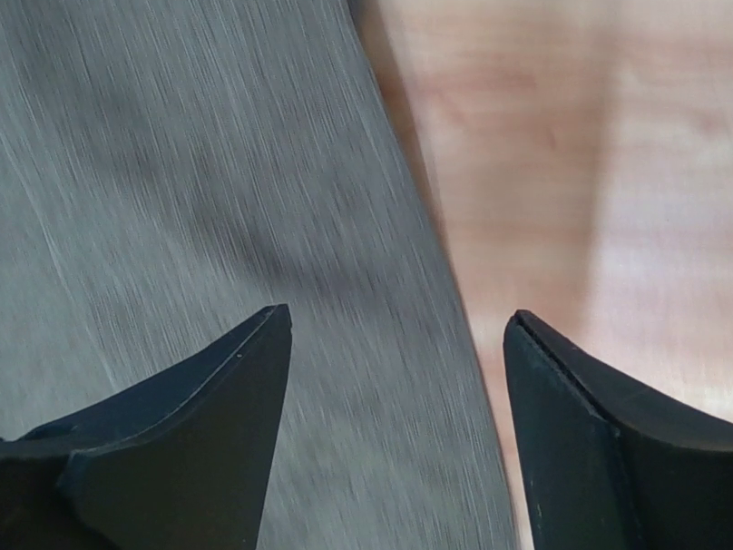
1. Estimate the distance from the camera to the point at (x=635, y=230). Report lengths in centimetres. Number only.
17.8
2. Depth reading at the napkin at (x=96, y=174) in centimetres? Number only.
22.3
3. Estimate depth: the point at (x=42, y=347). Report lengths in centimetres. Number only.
25.5
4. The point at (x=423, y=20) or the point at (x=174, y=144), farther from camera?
point at (x=174, y=144)
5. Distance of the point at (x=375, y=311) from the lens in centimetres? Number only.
20.9
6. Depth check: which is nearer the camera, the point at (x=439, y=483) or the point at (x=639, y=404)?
point at (x=639, y=404)
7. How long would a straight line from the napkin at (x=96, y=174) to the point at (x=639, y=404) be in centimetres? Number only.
20.6
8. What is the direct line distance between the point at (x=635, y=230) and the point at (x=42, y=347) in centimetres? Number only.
23.9
